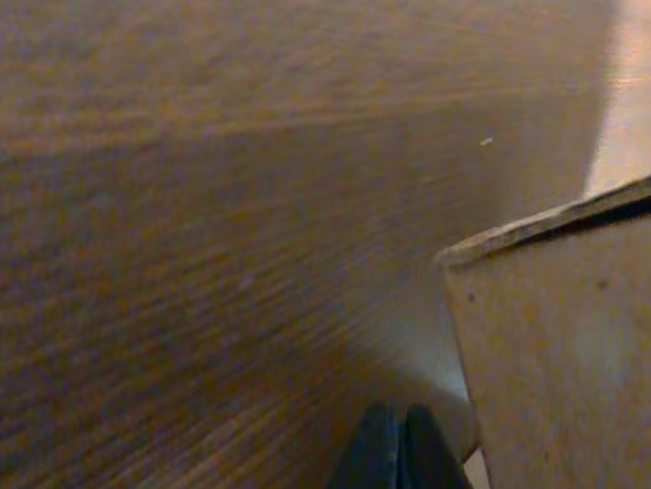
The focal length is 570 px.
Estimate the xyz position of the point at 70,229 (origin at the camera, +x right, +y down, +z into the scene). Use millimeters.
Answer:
(-32, -2, 77)

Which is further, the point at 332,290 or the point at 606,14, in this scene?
the point at 606,14

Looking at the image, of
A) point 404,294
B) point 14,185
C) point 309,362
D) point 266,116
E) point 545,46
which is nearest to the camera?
point 14,185

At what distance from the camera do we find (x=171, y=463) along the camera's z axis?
10.0 centimetres

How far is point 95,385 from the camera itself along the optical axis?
85 mm

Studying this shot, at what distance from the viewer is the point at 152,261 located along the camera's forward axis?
0.288 feet

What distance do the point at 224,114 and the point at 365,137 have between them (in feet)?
0.13

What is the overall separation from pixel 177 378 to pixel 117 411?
0.01 meters

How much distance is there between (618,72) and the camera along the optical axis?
296 mm

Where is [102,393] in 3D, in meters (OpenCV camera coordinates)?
(-0.031, 0.021, 0.087)

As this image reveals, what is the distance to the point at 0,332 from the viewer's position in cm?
7.4

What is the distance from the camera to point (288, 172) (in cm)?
10.6

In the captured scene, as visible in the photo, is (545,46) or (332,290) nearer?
(332,290)

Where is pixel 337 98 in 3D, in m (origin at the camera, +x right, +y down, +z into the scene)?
(0.003, -0.029, 0.111)

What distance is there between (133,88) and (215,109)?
0.01 metres

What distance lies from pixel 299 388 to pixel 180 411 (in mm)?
31

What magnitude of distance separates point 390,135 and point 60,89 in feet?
0.24

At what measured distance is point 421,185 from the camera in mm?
145

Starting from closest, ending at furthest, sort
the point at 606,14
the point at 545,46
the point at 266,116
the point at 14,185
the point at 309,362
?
the point at 14,185 < the point at 266,116 < the point at 309,362 < the point at 545,46 < the point at 606,14

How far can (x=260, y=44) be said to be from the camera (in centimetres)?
9.3

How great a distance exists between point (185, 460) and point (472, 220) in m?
0.11

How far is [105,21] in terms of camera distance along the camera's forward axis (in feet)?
0.24

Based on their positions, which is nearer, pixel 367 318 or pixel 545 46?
pixel 367 318
